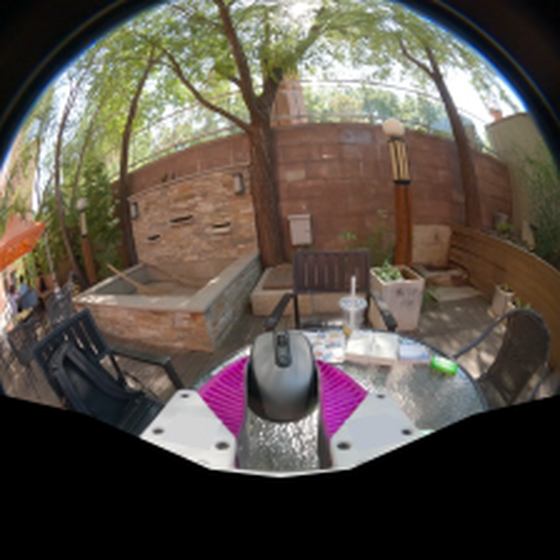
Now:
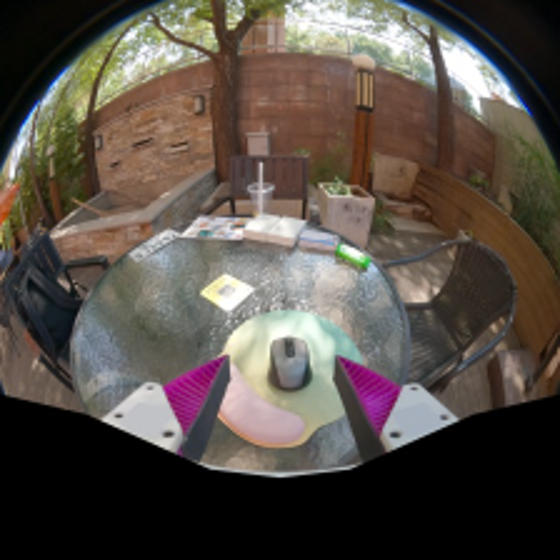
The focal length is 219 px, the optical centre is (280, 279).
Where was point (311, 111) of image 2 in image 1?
[347, 188]
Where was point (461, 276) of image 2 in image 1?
[510, 344]
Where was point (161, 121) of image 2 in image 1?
[200, 198]
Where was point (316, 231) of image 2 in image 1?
[408, 344]
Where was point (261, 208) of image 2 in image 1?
[353, 324]
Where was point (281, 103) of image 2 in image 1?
[318, 182]
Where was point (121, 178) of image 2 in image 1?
[160, 253]
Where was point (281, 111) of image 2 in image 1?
[318, 190]
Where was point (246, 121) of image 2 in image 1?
[286, 202]
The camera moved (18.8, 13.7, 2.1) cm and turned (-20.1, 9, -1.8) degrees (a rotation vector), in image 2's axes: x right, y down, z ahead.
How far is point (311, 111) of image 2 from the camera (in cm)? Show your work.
Same point in image 1: (347, 188)
Lens distortion: too large to triangulate
Depth by eye ≈ 253.9 cm
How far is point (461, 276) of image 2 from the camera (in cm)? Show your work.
Same point in image 1: (510, 344)
Lens distortion: too large to triangulate
Depth by eye ≈ 70.9 cm
